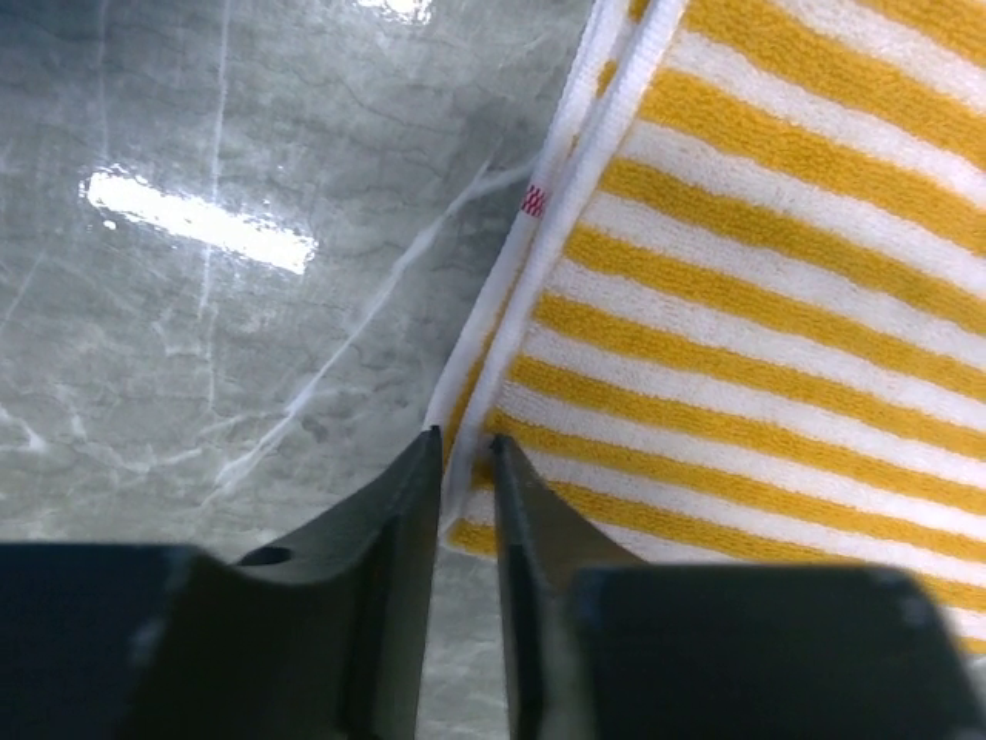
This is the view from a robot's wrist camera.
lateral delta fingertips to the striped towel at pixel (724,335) Right: 7 centimetres
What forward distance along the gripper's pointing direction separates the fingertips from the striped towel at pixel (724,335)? 3 centimetres
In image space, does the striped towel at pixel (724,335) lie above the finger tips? Yes
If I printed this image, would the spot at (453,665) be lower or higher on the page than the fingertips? Lower
